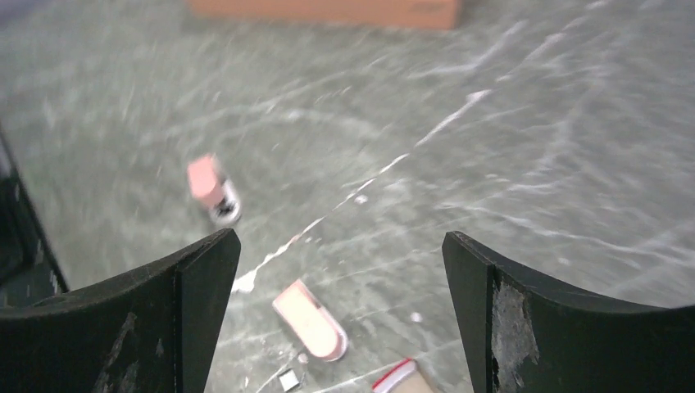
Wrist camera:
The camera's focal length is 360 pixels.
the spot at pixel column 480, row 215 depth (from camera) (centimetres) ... 31.3
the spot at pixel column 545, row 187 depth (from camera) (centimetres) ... 31.8
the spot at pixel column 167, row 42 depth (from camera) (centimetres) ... 43.4
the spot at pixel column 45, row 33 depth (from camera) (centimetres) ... 46.1
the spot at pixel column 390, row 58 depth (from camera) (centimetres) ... 39.5
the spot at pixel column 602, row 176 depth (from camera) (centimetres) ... 31.8
